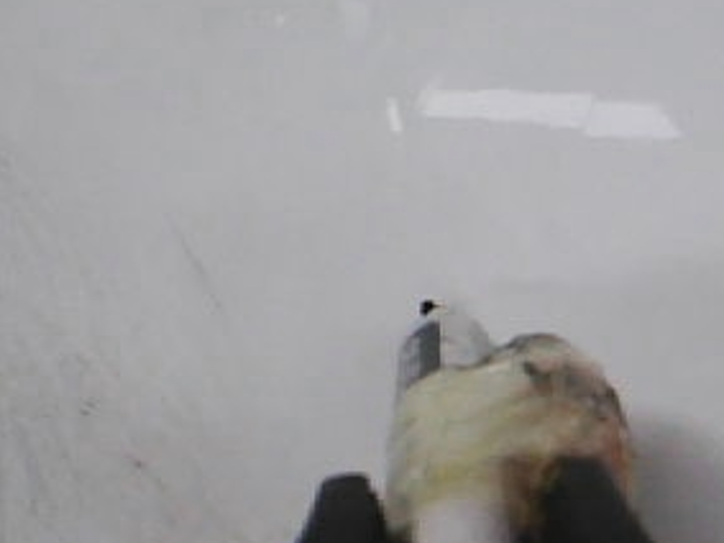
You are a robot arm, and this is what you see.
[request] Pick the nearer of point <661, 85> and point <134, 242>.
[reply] point <661, 85>
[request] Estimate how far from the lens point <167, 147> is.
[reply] about 25.3 cm
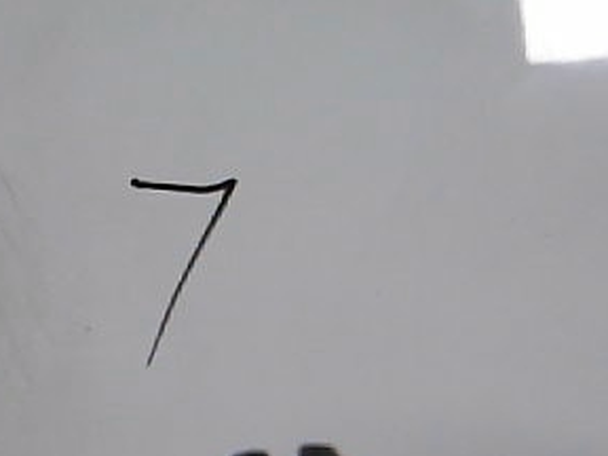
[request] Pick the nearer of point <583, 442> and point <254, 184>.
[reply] point <583, 442>
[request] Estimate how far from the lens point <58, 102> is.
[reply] about 42.2 cm
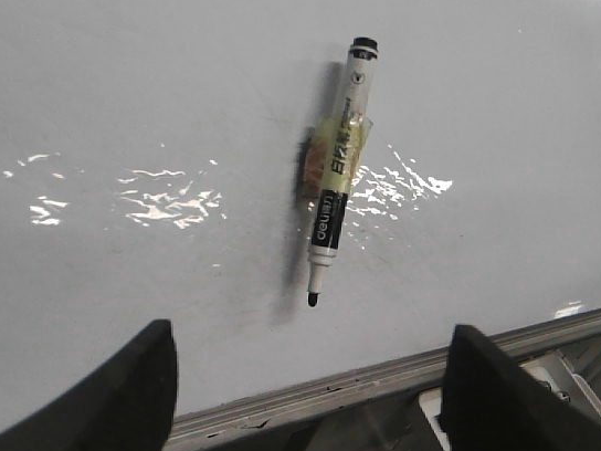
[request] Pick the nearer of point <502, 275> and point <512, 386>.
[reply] point <512, 386>
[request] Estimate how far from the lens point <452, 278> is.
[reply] about 34.6 cm
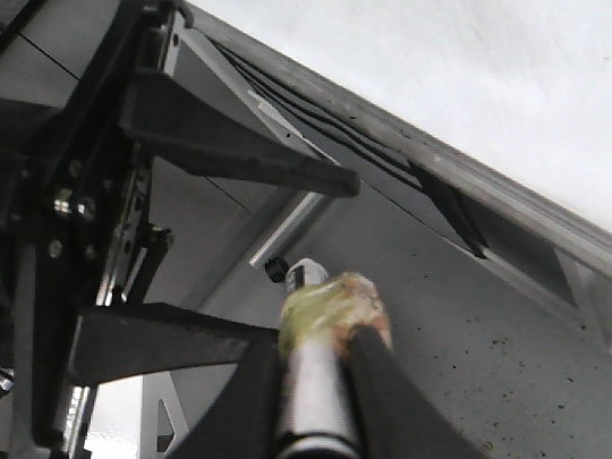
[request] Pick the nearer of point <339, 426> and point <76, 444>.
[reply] point <339, 426>
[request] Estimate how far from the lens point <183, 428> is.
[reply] about 55.5 cm
